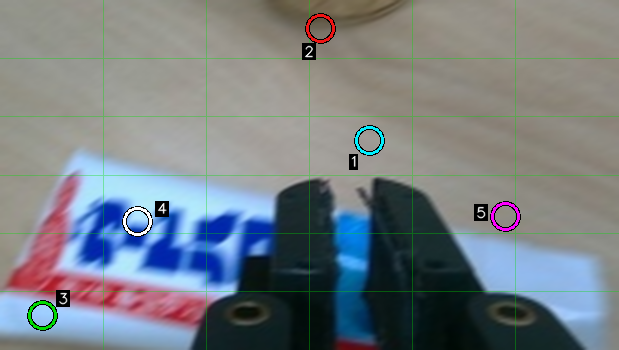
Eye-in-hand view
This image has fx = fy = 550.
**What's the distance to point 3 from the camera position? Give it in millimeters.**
153 mm

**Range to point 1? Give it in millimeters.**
181 mm

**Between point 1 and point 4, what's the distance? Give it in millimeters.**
77 mm

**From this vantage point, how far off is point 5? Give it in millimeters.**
162 mm

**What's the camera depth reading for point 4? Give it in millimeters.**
164 mm

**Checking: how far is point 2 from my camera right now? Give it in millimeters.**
210 mm

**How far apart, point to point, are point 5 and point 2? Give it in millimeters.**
98 mm

